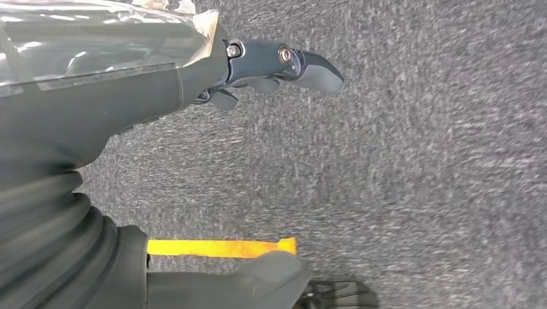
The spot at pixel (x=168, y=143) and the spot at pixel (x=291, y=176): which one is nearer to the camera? The spot at pixel (x=291, y=176)
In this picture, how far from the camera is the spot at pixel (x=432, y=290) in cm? 55.8 cm
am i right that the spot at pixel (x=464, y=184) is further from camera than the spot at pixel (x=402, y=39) No
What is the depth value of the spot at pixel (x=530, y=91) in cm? 56.1 cm
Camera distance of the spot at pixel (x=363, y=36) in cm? 69.5 cm
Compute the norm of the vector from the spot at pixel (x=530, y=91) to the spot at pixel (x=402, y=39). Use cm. 27.9 cm
